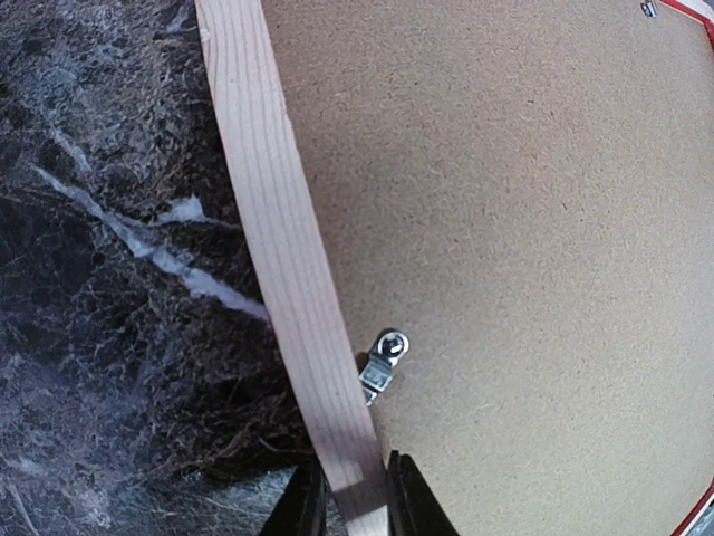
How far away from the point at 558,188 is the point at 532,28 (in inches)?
2.31

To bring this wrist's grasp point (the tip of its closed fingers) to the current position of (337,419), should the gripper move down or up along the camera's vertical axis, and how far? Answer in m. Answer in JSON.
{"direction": "up", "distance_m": 0.017}

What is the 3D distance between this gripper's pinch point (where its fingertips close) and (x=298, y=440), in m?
0.021

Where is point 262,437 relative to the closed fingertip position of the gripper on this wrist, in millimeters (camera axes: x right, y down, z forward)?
(-27, -6, 9)

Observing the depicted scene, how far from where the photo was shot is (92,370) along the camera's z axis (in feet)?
0.284

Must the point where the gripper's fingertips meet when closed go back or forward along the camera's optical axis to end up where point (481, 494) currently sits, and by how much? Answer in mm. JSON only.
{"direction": "forward", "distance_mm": 24}

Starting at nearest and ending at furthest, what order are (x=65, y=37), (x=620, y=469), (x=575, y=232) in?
(x=65, y=37) → (x=575, y=232) → (x=620, y=469)

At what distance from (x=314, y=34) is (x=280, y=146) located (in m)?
0.038

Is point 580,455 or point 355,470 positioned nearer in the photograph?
point 355,470

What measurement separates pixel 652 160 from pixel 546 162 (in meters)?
0.071

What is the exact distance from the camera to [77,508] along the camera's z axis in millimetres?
86

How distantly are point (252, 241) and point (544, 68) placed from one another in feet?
0.367

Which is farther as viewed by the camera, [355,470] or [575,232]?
[575,232]

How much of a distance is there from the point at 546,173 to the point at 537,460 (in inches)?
4.12

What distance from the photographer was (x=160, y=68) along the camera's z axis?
0.085m

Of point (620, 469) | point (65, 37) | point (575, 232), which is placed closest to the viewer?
point (65, 37)

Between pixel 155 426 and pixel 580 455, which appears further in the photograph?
pixel 580 455

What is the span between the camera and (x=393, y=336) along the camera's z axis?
10.5 centimetres

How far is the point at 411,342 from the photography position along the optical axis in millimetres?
106

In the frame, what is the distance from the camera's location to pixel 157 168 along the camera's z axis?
0.088 m

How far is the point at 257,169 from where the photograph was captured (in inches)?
3.50

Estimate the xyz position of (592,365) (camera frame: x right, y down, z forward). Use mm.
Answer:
(94, 37, 123)

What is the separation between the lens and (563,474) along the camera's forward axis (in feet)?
0.414

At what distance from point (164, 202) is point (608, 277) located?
149 millimetres

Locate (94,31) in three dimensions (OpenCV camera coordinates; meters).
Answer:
(-0.072, -0.067, 0.077)

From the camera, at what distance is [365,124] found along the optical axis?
0.099m

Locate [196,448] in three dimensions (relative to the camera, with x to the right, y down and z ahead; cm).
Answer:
(-4.3, 5.2, 9.6)
